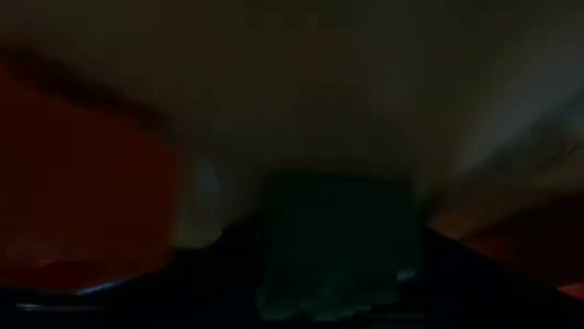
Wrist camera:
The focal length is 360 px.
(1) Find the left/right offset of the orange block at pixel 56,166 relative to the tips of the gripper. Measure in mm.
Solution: left: 41
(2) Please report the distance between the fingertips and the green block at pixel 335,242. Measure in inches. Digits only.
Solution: 1.5
